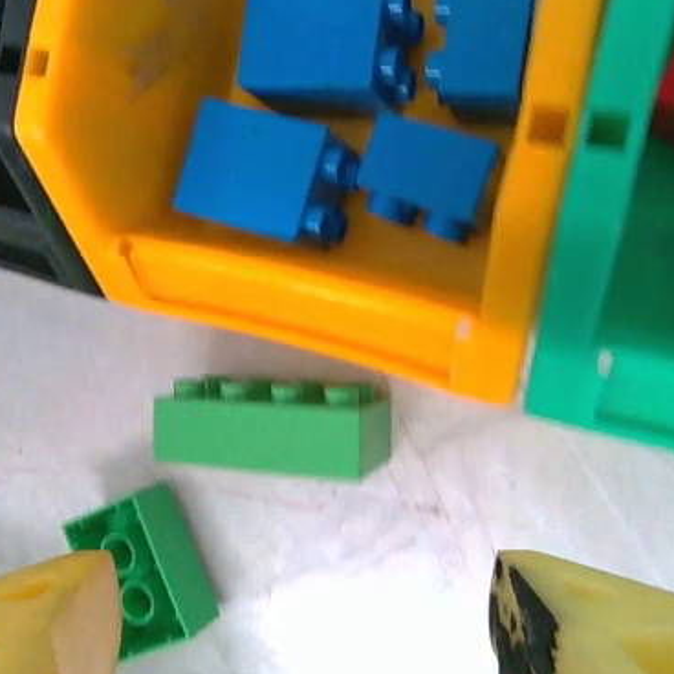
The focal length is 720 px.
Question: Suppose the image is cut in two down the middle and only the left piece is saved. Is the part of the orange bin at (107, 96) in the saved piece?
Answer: Yes.

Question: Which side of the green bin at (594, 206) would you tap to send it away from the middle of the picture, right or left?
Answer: Left.

